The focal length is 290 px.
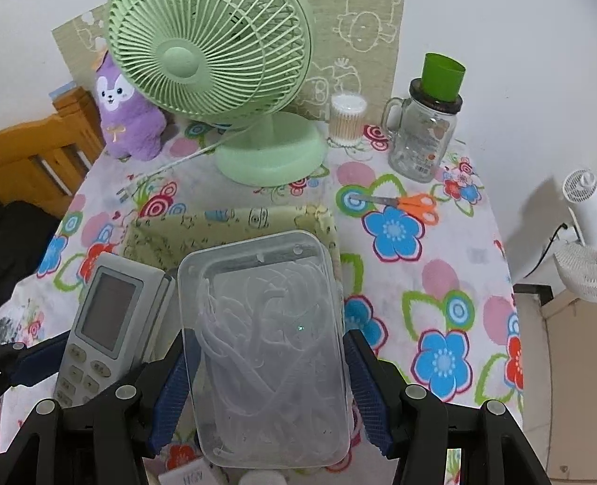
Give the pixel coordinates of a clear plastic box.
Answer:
(268, 354)

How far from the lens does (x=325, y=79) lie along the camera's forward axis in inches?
16.85

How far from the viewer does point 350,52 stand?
0.380 meters

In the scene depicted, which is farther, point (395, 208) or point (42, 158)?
point (42, 158)

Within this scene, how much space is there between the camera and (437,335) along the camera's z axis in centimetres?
28.6

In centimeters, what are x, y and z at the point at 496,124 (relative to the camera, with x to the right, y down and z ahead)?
(39.6, -23.7, 43.9)

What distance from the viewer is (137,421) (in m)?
0.058

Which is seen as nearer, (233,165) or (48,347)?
(48,347)

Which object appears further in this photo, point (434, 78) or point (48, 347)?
point (434, 78)

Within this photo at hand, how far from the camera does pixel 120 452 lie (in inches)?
1.65

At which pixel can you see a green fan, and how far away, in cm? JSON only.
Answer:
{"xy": [268, 157], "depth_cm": 40.6}

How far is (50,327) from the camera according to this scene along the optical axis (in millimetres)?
281

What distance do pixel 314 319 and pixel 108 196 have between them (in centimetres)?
46.3

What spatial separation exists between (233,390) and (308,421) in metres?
0.030

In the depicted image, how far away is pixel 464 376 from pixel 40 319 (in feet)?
1.863

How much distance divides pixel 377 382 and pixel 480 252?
1.160ft

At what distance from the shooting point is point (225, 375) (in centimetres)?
9.2

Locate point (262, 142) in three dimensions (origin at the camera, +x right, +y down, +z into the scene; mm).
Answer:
(-51, -150, 411)

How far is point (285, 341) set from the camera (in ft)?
0.296

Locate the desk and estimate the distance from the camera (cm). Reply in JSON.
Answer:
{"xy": [452, 269], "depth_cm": 32.9}
